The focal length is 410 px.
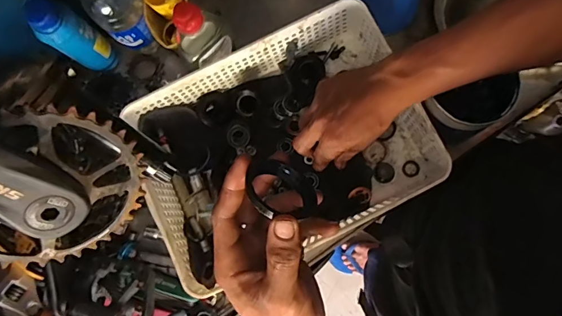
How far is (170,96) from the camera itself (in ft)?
1.692

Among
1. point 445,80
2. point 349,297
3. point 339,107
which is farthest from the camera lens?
point 349,297

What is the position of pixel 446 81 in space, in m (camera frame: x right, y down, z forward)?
(0.166, -0.077, 0.405)

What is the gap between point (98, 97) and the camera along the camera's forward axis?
55.5 centimetres

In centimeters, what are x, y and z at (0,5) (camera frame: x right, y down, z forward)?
(-30.3, -16.4, 45.3)

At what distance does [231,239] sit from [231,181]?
4.5 cm

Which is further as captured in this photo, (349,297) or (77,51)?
(349,297)

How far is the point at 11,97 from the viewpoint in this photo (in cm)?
27.7

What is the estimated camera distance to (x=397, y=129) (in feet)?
1.754

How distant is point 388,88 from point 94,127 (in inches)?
11.09

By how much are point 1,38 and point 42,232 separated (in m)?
0.323

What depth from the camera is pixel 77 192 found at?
29.0 centimetres

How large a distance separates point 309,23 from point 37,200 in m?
0.356

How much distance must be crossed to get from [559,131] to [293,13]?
0.849m

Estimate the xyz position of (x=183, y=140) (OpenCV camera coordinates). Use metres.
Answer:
(-0.131, -0.023, 0.558)

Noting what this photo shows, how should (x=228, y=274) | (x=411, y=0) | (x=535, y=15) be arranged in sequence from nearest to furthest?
(x=228, y=274) < (x=535, y=15) < (x=411, y=0)

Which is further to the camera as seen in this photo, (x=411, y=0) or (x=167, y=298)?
(x=411, y=0)

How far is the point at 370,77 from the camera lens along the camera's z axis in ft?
1.446

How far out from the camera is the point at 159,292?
507mm

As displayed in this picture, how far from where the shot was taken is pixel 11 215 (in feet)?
0.887

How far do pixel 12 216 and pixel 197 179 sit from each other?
27.5 cm

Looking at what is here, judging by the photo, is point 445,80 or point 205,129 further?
point 205,129

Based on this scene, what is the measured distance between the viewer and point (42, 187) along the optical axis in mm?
272
